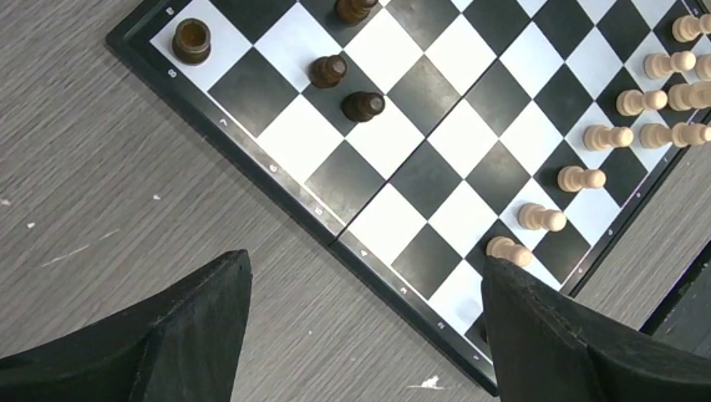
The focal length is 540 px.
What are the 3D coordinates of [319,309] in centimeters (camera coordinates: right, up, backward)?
(-2.0, -5.9, -29.6)

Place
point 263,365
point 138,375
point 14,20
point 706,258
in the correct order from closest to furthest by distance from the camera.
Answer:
point 138,375, point 14,20, point 263,365, point 706,258

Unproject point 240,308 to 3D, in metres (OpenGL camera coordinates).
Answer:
(-0.030, -0.028, -0.143)

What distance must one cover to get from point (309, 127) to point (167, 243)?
9.1cm

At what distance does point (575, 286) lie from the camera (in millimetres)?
328

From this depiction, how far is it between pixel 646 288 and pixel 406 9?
0.834 feet

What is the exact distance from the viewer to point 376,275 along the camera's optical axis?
289 mm

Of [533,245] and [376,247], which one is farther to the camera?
[533,245]

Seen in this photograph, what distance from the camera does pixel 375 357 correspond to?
309 millimetres

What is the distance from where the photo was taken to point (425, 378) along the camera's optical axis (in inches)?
12.60

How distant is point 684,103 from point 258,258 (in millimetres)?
277

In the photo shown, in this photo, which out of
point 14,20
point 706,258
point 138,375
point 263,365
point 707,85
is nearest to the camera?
point 138,375

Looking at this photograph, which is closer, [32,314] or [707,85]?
[32,314]

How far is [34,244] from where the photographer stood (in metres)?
0.253

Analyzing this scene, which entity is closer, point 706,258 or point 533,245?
point 533,245

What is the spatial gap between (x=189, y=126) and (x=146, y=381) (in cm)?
20.2

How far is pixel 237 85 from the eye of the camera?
0.259 metres

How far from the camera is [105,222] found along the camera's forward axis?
0.857 ft

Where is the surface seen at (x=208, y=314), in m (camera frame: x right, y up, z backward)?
(-0.031, -0.024, -0.115)

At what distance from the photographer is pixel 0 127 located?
0.245 meters

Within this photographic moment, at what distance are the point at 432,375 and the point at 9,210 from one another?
239 mm

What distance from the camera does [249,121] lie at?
0.859 feet

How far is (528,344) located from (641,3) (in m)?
0.303
